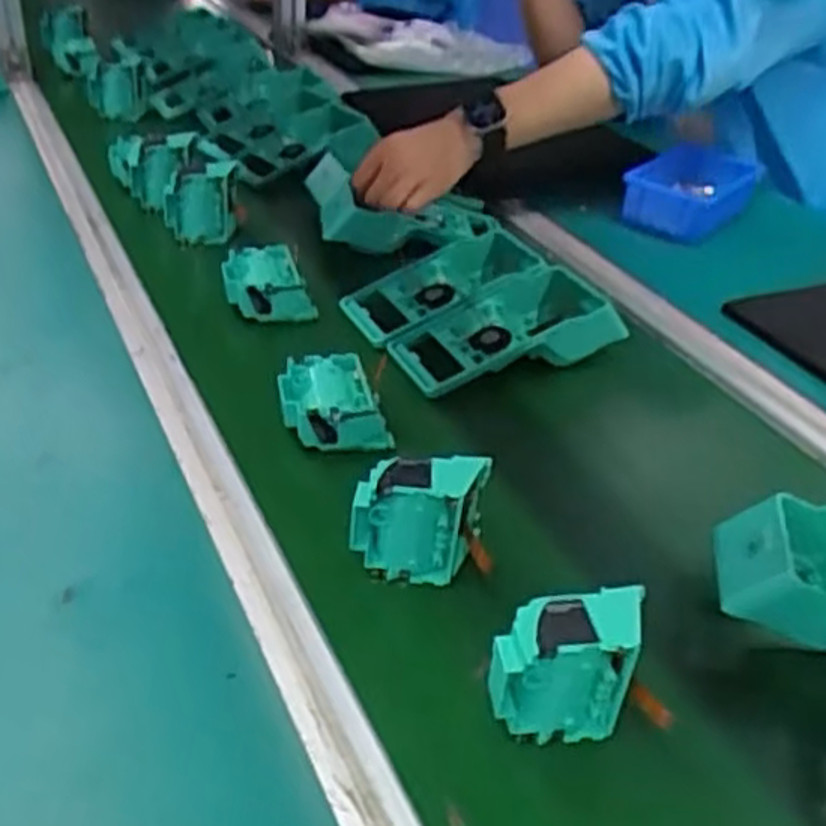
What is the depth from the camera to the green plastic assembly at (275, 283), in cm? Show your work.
Edges: (229, 250), (317, 317)
Physical span parallel to the image plane: about 10.0 cm
Apparent span = sqrt((317 - 229)^2 + (317 - 250)^2) = 111 px
Focal length: about 950 px
Distance from the camera = focal length * physical span / apparent span = 950 * 10.0 / 111 = 85.6 cm
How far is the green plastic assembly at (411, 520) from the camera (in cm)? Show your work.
Edges: (349, 523), (479, 522)
Physical span parallel to the image plane: about 8.0 cm
Apparent span = sqrt((479 - 349)^2 + (523 - 522)^2) = 130 px
Distance from the camera = focal length * physical span / apparent span = 950 * 8.0 / 130 = 58.5 cm
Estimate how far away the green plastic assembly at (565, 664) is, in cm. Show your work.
Edges: (567, 594), (568, 744)
Physical span parallel to the image plane: about 7.7 cm
Apparent span = sqrt((568 - 567)^2 + (744 - 594)^2) = 150 px
Distance from the camera = focal length * physical span / apparent span = 950 * 7.7 / 150 = 48.8 cm
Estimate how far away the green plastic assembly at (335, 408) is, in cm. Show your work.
Edges: (287, 359), (394, 447)
Physical span parallel to the image plane: about 10.2 cm
Apparent span = sqrt((394 - 287)^2 + (447 - 359)^2) = 139 px
Distance from the camera = focal length * physical span / apparent span = 950 * 10.2 / 139 = 69.7 cm
